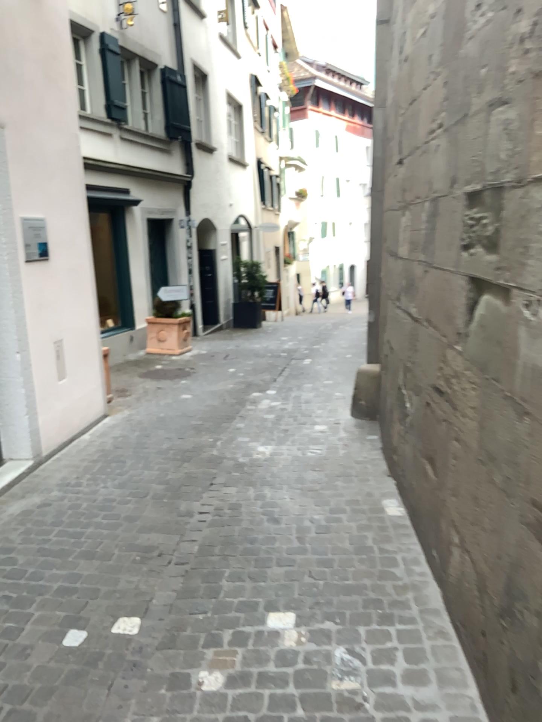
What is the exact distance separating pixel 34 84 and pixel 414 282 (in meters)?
2.96

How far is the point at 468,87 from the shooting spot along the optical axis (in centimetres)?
226

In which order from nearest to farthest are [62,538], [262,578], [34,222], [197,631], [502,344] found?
[502,344] → [197,631] → [262,578] → [62,538] → [34,222]

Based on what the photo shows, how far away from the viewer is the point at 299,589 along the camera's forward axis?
2707mm

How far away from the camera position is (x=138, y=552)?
308 centimetres

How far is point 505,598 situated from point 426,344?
4.83ft

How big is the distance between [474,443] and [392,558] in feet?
3.27

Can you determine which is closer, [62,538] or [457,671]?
[457,671]

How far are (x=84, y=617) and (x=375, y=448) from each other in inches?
103

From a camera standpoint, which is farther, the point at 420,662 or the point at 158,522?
the point at 158,522

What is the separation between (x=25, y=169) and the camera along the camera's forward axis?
407 centimetres

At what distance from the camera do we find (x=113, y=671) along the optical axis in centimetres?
221

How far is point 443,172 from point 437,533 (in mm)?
1538

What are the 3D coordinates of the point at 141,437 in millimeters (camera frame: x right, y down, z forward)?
(-1058, 692, 4988)

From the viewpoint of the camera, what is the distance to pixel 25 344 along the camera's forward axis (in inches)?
161

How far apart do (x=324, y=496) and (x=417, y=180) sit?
1.89m

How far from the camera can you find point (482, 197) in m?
2.18

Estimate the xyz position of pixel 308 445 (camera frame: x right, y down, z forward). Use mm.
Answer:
(295, 720, 4719)

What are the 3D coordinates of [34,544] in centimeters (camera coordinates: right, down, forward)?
(-124, 100, 318)

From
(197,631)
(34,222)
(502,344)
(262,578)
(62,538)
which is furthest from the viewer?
(34,222)

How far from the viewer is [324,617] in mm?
2473

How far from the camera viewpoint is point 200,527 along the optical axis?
10.9ft
